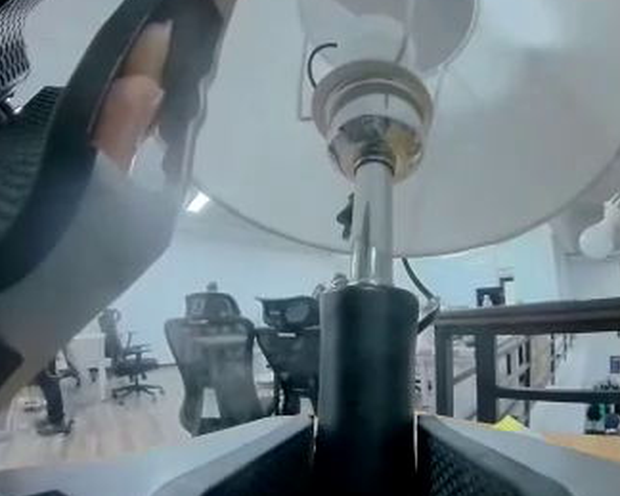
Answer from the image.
Could you tell me how far apart the spot at pixel column 289, row 339 and the spot at pixel column 442, row 399 really are in feet?
My estimate is 2.4 feet.
Could you tell me how far apart the spot at pixel column 469, row 332 and the spot at pixel column 146, row 399 really are in feet?
My estimate is 12.9 feet.
Could you tell me how far apart the spot at pixel column 615, row 366 and the spot at pixel column 274, row 341 really are in feet?
My estimate is 23.3 feet.
The spot at pixel column 274, row 341 or the spot at pixel column 615, row 366: which one is nearer the camera?
Should be the spot at pixel column 274, row 341.
Depth estimate for the spot at pixel column 146, row 399, please. Answer in feet.
Somewhere near 10.6 feet.
